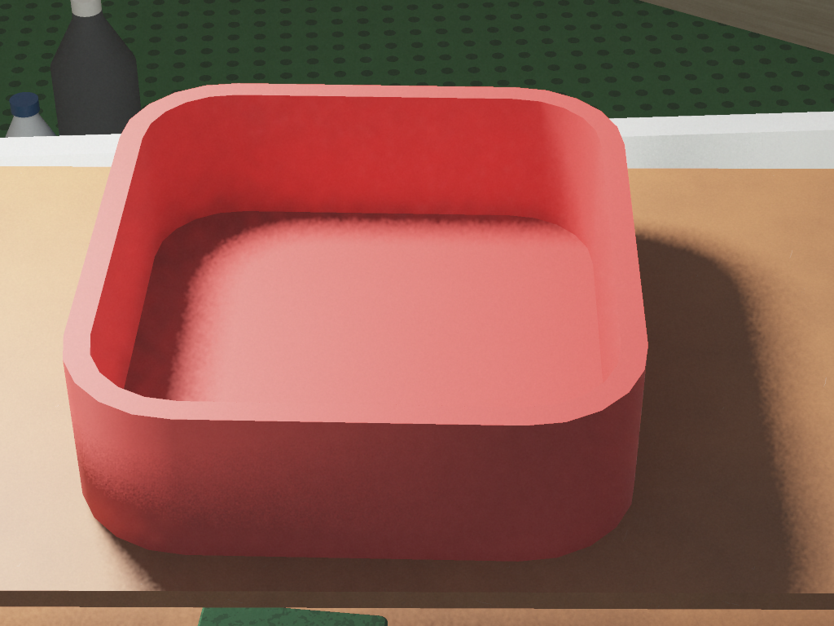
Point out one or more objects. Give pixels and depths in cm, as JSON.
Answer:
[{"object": "tray", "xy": [361, 307], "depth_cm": 57.3}]

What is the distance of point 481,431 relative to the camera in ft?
1.521

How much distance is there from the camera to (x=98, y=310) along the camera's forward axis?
19.77 inches

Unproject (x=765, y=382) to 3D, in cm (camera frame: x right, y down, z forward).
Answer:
(10.3, 2.1, 55.0)

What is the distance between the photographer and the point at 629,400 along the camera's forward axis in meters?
0.476

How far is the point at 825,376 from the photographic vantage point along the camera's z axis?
552 mm

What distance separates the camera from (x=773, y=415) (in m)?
0.538

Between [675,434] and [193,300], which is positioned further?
[193,300]

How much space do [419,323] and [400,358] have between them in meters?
0.018

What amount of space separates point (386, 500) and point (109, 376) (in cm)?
9.3

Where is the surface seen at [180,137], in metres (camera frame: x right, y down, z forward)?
(-0.075, -0.056, 0.589)

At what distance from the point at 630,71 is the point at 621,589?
310.9 centimetres

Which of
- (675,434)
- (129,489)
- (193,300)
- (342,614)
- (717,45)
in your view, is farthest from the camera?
(717,45)

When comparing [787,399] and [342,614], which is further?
[342,614]

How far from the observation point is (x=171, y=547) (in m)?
0.492

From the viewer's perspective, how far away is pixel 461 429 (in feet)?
1.520

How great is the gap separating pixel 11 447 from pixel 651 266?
0.208 metres

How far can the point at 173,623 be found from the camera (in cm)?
75.1
